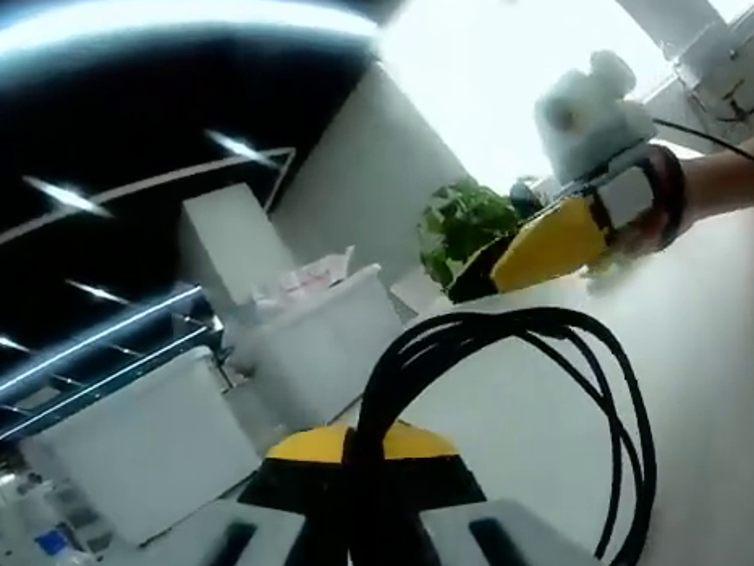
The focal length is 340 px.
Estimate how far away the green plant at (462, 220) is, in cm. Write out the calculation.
Physical size ≈ 28.8 cm
Opposite edges: (420, 258), (495, 193)
Apparent size = √((495 − 420)² + (258 − 193)²) = 99 px
Distance = focal length × physical size / apparent size = 340 × 28.8 / 99 = 98.9 cm
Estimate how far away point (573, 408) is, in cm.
22.6
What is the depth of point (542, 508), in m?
0.149
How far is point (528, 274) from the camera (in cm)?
12.5
